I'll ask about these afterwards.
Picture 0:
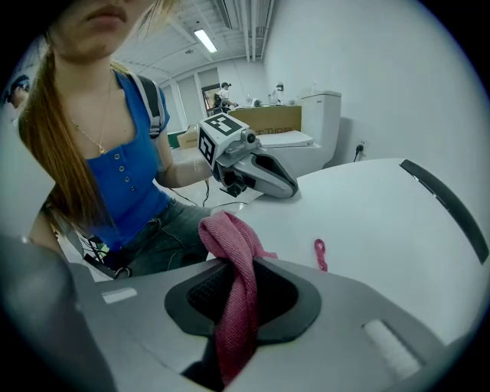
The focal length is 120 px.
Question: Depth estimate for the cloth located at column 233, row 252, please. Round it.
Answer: 9 centimeters

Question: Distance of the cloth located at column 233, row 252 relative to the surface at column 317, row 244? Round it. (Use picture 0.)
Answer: 10 centimeters

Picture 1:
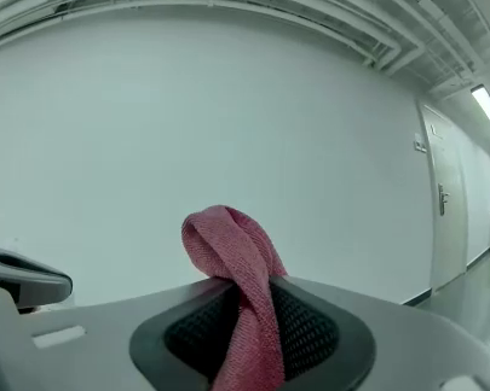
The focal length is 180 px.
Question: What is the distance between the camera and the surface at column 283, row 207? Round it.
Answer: 100 centimeters

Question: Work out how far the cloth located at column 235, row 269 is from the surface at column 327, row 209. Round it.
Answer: 108 centimeters

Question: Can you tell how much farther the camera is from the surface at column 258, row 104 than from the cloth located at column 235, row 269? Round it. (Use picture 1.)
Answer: 95 centimeters

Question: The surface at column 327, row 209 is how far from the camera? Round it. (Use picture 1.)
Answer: 105 centimeters

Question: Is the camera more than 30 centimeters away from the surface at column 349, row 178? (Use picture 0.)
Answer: No

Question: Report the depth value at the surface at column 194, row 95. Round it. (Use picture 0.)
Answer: 351 centimeters

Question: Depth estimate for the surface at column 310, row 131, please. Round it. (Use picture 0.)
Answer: 70 centimeters

